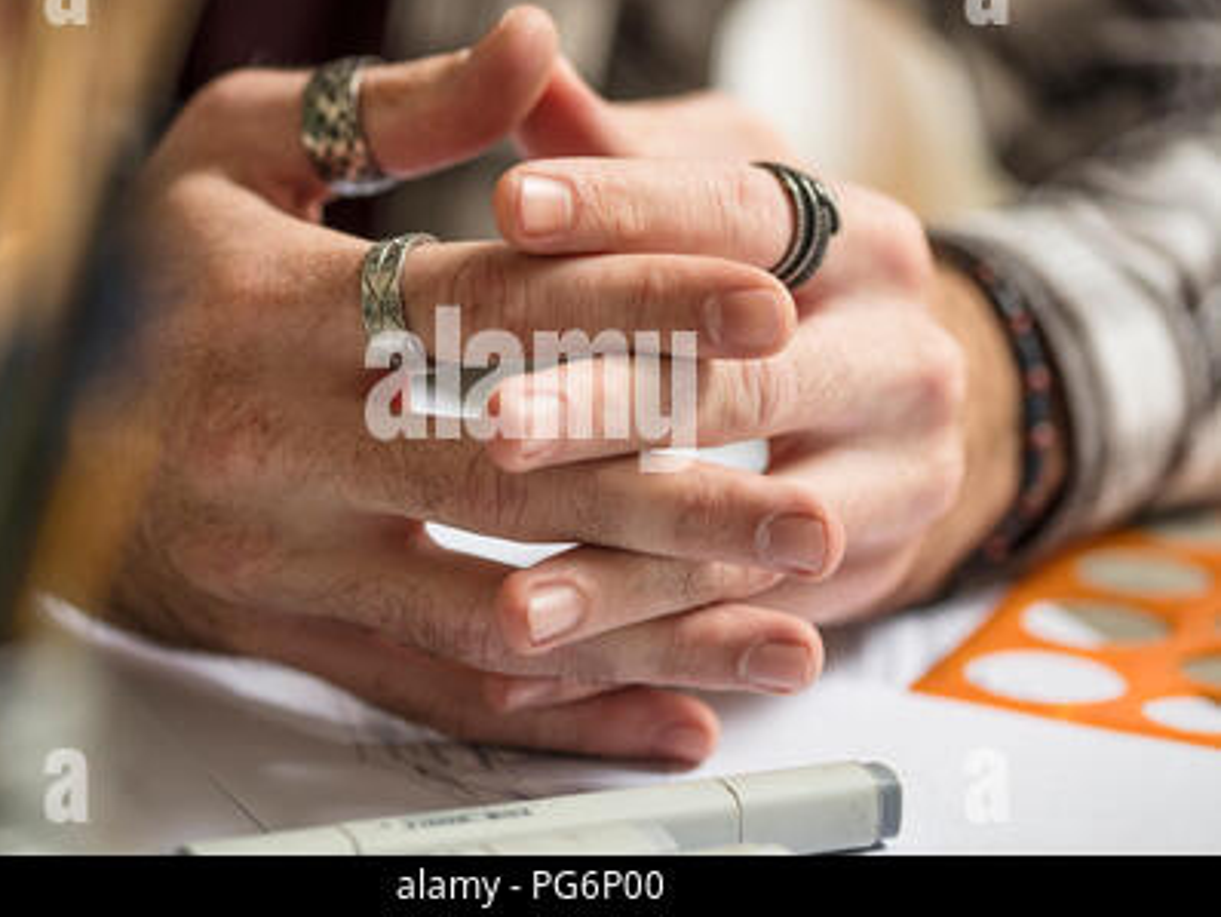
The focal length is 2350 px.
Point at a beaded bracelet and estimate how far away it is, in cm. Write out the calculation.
Pixel: (1032, 409)
Edges: (1004, 277), (1026, 541)
Size in the image = √((1026 - 1004)² + (541 - 277)²) = 265 px
Physical size ≈ 5.7 cm
Depth = focal length × physical size / size in the image = 2350 × 5.7 / 265 = 50.5 cm
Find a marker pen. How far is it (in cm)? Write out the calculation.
Pixel: (624, 817)
Edges: (188, 847), (900, 798)
Size in the image = √((900 - 188)² + (847 - 798)²) = 714 px
Physical size ≈ 11.1 cm
Depth = focal length × physical size / size in the image = 2350 × 11.1 / 714 = 36.5 cm
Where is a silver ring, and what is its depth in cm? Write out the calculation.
Pixel: (342, 130)
Edges: (329, 62), (354, 197)
Size in the image = √((354 - 329)² + (197 - 62)²) = 137 px
Physical size ≈ 2.6 cm
Depth = focal length × physical size / size in the image = 2350 × 2.6 / 137 = 44.6 cm
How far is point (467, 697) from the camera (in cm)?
42.5
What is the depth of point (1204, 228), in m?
0.578
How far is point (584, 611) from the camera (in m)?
0.397
